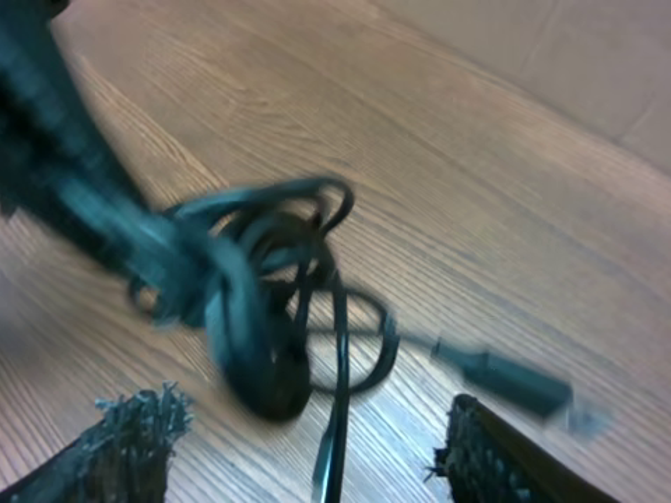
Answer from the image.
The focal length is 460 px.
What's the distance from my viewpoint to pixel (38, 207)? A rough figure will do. Approx. 92 millimeters.
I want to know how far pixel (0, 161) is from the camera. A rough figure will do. Approx. 85 millimeters.
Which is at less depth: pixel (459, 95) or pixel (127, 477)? Pixel (127, 477).
